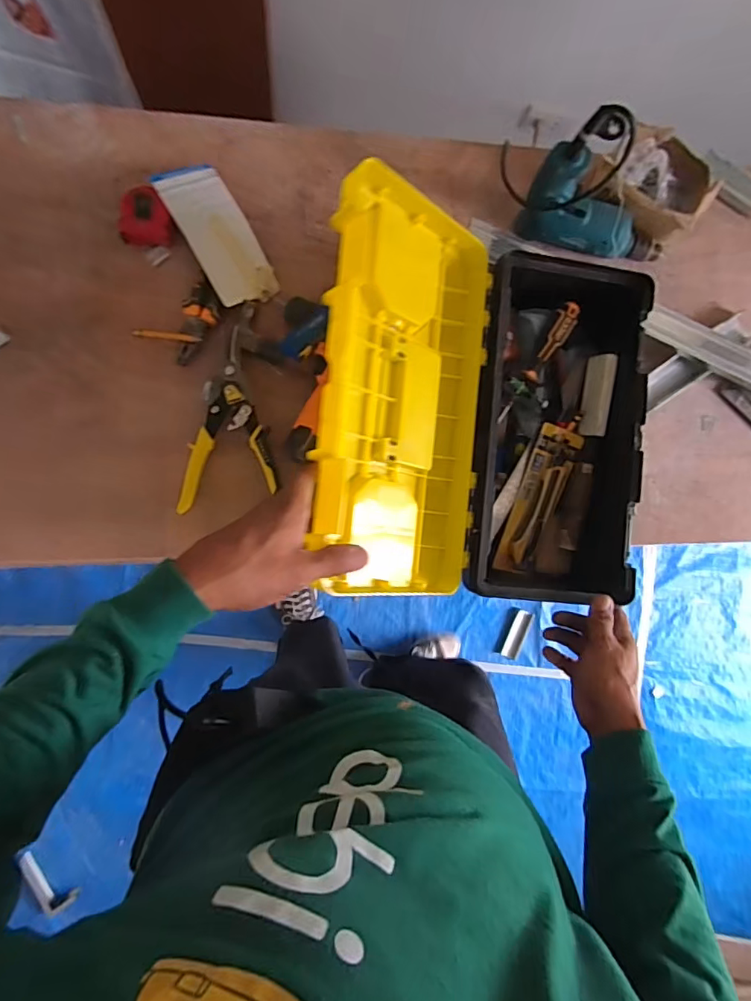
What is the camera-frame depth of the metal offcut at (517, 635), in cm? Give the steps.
Edge pixels: (526, 610), (506, 659)
Physical span across the line of sight ~ 15.2 cm
Span in pixels = sqrt((526 - 506)**2 + (659 - 610)**2) = 53 px
Focal length ~ 500 px
Distance from the camera = focal length * physical span / span in pixels = 500 * 15.2 / 53 = 143.4 cm
